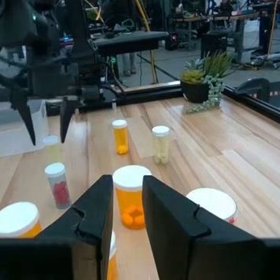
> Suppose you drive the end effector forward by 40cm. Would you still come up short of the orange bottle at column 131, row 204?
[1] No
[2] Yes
1
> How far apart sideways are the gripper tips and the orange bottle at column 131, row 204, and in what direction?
19mm to the right
